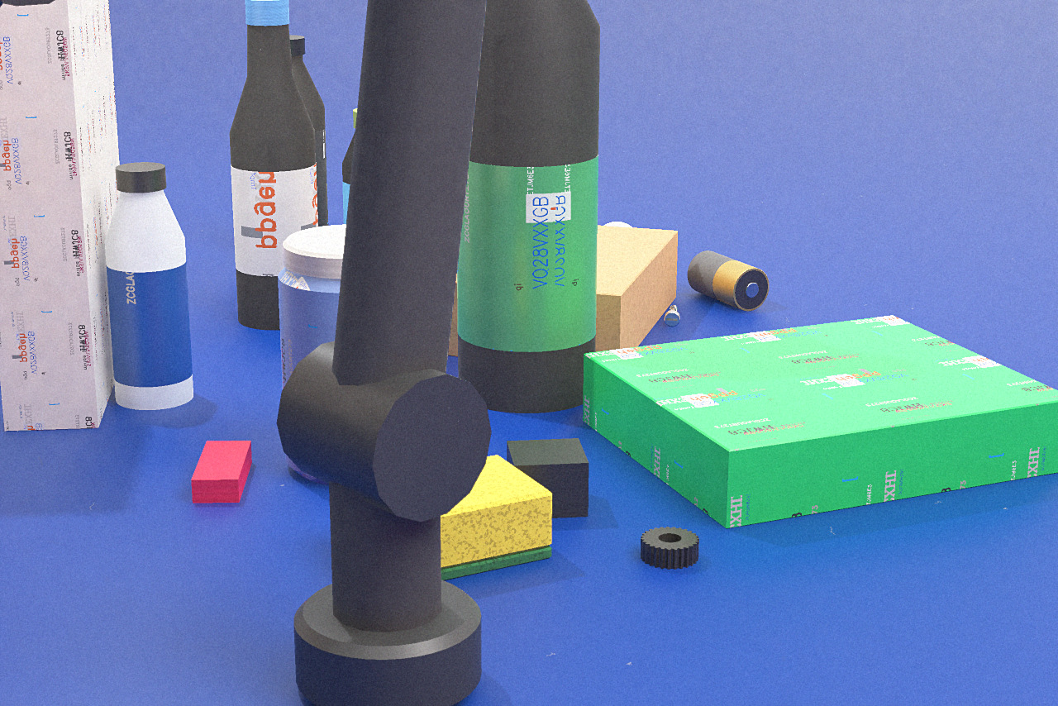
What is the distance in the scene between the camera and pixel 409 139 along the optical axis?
0.69 m

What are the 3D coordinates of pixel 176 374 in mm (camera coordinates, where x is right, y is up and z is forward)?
(-220, -14, 1114)

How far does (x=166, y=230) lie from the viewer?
1090 millimetres

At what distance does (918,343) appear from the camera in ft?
3.61

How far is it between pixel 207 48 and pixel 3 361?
1.71 m

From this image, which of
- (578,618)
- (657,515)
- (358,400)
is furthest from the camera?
(657,515)

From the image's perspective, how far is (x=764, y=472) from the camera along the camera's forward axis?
933 millimetres

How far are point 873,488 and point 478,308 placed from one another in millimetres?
275

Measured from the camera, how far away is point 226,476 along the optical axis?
968mm

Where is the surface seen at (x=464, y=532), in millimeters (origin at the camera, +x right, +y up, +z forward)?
(-31, -87, 869)

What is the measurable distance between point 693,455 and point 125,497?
0.31 m

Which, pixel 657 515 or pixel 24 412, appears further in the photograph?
pixel 24 412

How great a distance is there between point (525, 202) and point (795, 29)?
77.45 inches

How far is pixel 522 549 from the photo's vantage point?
2.913ft

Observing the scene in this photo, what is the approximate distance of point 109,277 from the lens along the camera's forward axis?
1.10 metres

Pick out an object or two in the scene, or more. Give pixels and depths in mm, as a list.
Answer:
- gear (669, 547): 885 mm

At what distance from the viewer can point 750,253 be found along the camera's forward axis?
149.8cm

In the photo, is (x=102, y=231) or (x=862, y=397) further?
(x=102, y=231)
